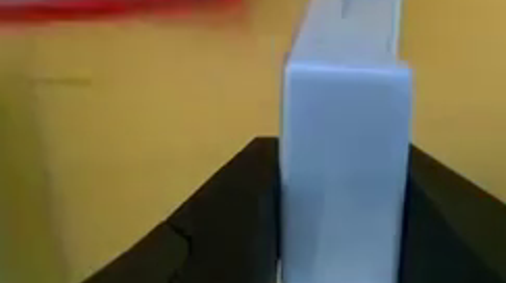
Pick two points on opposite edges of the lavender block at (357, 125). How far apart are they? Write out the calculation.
Real size ≈ 1.6 cm
Edge pixels: (283, 121), (412, 129)
Size in pixels = √((412 - 283)² + (129 - 121)²) = 129 px
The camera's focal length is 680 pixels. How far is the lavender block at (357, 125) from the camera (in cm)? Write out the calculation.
Distance from the camera = focal length × real size / size in pixels = 680 × 1.6 / 129 = 8.4 cm
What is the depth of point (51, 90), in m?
0.167
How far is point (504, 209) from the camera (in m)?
0.079
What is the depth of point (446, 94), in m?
0.151
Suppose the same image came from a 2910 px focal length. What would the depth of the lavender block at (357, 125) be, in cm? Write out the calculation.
Distance from the camera = focal length × real size / size in pixels = 2910 × 1.6 / 129 = 36.1 cm
